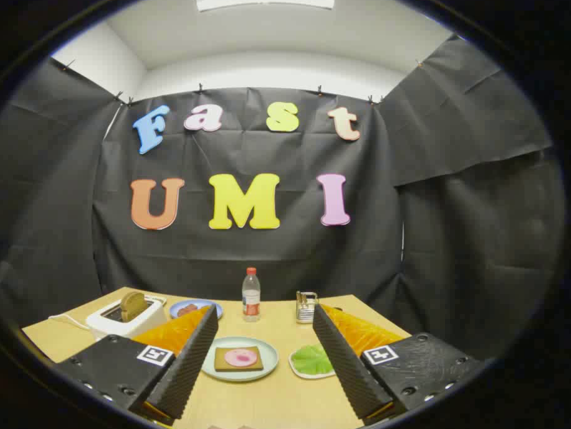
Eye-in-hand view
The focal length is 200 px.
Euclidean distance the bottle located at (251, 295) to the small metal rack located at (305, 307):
19.8 cm.
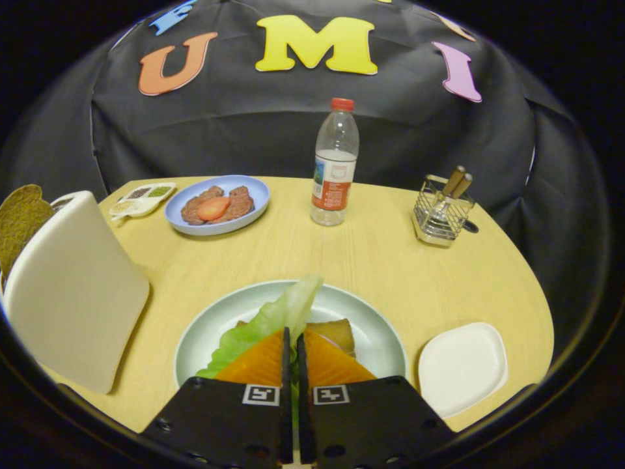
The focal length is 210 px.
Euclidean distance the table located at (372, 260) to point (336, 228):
9.5 cm.
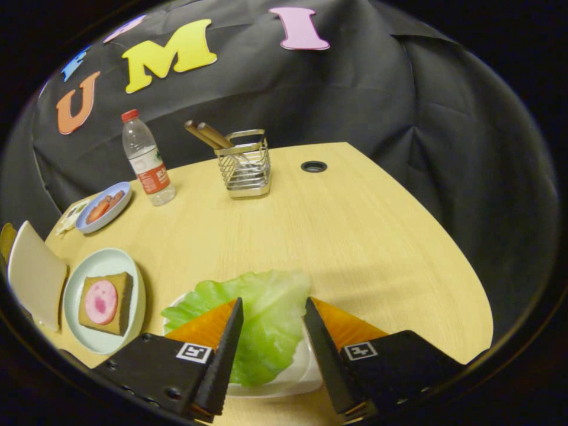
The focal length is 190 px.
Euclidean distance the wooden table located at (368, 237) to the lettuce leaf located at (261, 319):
17.8 cm.
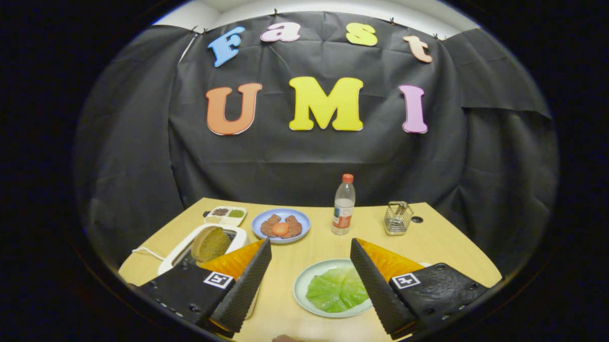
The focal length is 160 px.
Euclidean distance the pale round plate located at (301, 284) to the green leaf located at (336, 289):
7.9 cm.
